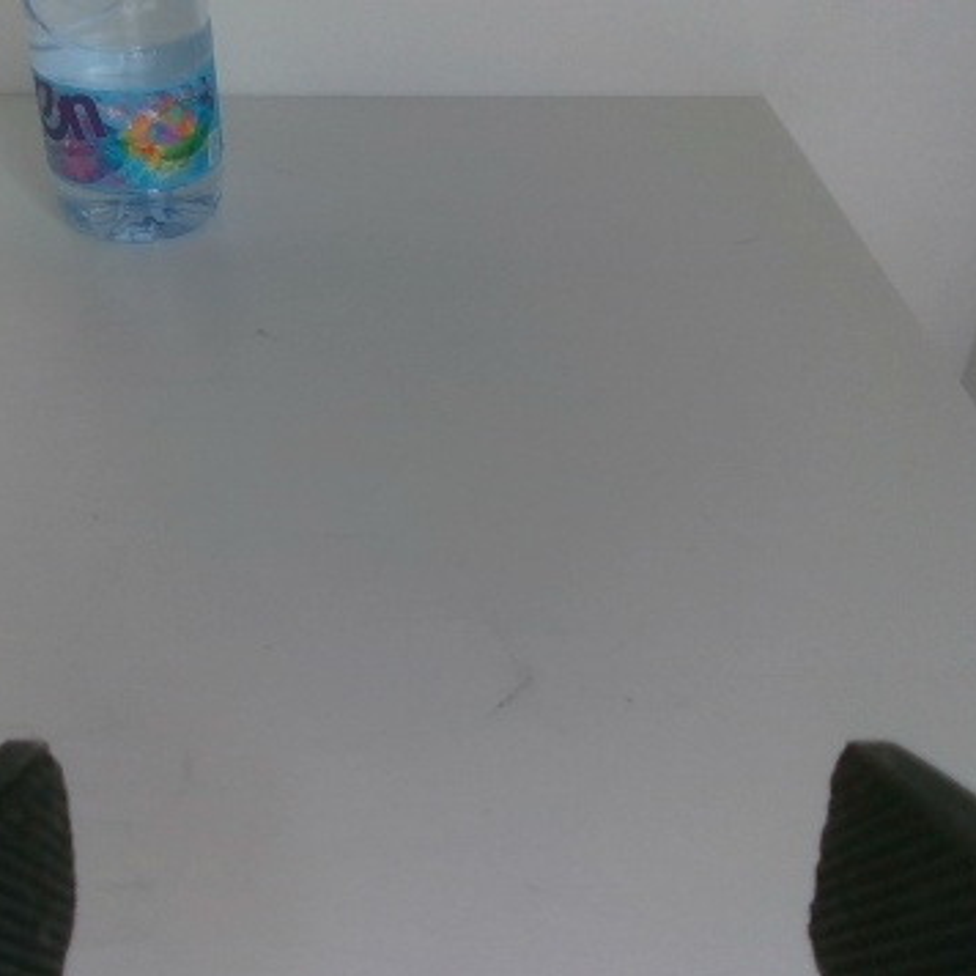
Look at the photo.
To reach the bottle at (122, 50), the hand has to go left.
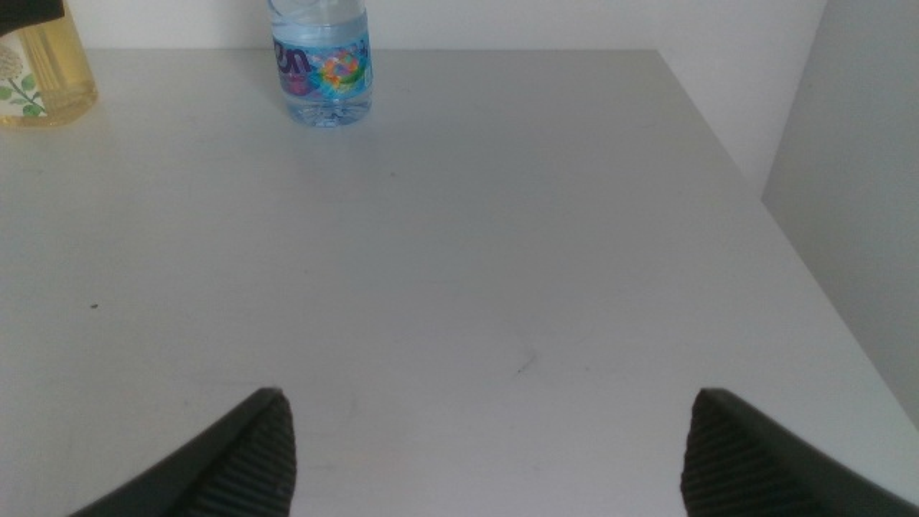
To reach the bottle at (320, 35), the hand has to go left.
